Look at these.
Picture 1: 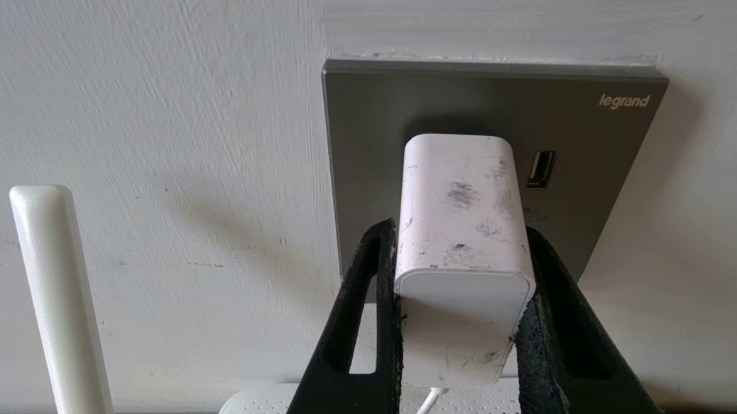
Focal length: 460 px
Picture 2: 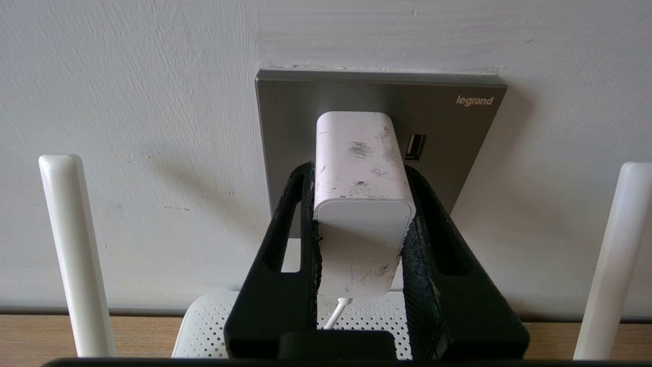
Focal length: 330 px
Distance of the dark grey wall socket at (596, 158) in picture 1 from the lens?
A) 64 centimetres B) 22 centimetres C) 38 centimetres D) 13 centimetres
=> D
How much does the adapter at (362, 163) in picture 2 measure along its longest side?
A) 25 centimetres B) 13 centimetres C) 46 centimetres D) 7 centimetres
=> D
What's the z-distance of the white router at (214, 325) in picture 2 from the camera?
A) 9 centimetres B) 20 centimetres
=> B
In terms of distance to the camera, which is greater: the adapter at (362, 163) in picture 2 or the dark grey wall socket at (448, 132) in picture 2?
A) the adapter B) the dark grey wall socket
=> B
